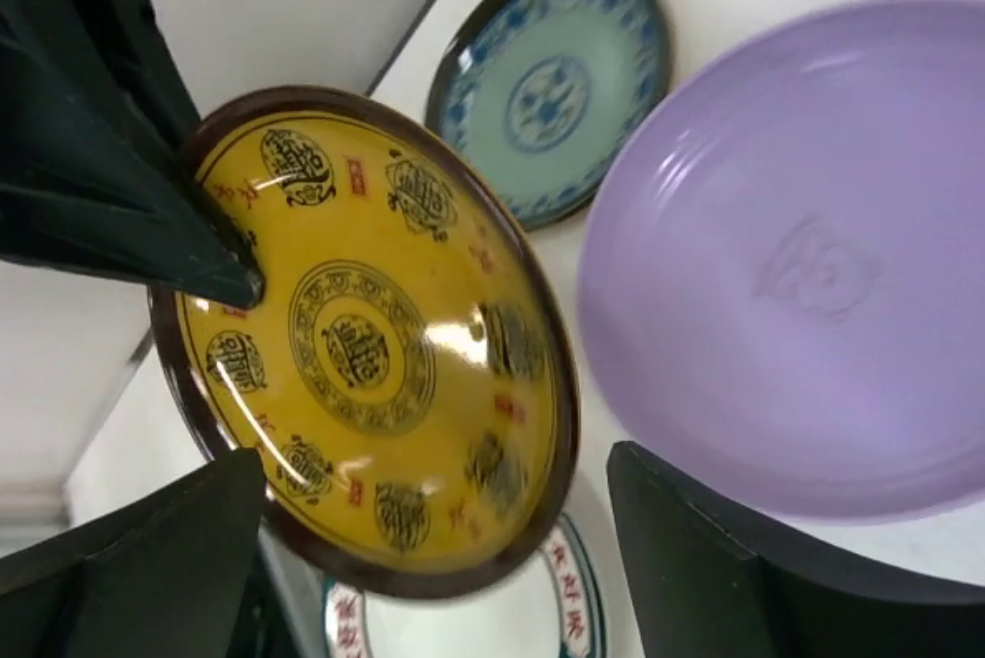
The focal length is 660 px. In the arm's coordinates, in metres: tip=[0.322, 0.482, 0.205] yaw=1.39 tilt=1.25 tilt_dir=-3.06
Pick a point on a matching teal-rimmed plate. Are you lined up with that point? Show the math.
Matching teal-rimmed plate: at (386, 645)
Going straight down, the gripper lands at: (517, 471)
Gap right in the picture ~ -0.182 m
Gap up in the picture ~ -0.068 m
Picture right, in the arm's axes = (cos(yaw), sin(yaw)) = (cos(1.39), sin(1.39)) = (0.180, 0.984)
Picture up, in the arm's axes = (-sin(yaw), cos(yaw)) = (-0.984, 0.180)
Move = gap right * picture right + gap up * picture up = -0.182 * (0.180, 0.984) + (-0.068) * (-0.984, 0.180) = (0.034, -0.191) m
Goal = tip + move = (0.322, 0.482) + (0.034, -0.191) = (0.356, 0.291) m
Distance to move = sqrt(0.034**2 + (-0.191)**2) = 0.194 m
Lined up (within 0.02 m)? 0.194 >= 0.02, so no
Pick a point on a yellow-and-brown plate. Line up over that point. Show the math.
Yellow-and-brown plate: at (398, 377)
Going straight down, the gripper lands at: (517, 471)
Gap right in the picture ~ -0.034 m
Gap up in the picture ~ 0.029 m
Picture right, in the arm's axes = (cos(yaw), sin(yaw)) = (cos(1.39), sin(1.39)) = (0.180, 0.984)
Picture up, in the arm's axes = (-sin(yaw), cos(yaw)) = (-0.984, 0.180)
Move = gap right * picture right + gap up * picture up = -0.034 * (0.180, 0.984) + 0.029 * (-0.984, 0.180) = (-0.035, -0.028) m
Goal = tip + move = (0.322, 0.482) + (-0.035, -0.028) = (0.287, 0.454) m
Distance to move = sqrt((-0.035)**2 + (-0.028)**2) = 0.045 m
Lined up to begin with (within 0.02 m)? 0.045 >= 0.02, so no
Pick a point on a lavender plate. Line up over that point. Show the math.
Lavender plate: at (783, 259)
Going straight down, the gripper lands at: (517, 471)
Gap right in the picture ~ 0.049 m
Gap up in the picture ~ 0.094 m
Picture right, in the arm's axes = (cos(yaw), sin(yaw)) = (cos(1.39), sin(1.39)) = (0.180, 0.984)
Picture up, in the arm's axes = (-sin(yaw), cos(yaw)) = (-0.984, 0.180)
Move = gap right * picture right + gap up * picture up = 0.049 * (0.180, 0.984) + 0.094 * (-0.984, 0.180) = (-0.084, 0.065) m
Goal = tip + move = (0.322, 0.482) + (-0.084, 0.065) = (0.238, 0.547) m
Distance to move = sqrt((-0.084)**2 + 0.065**2) = 0.106 m
Lined up to begin with (within 0.02 m)? 0.106 >= 0.02, so no
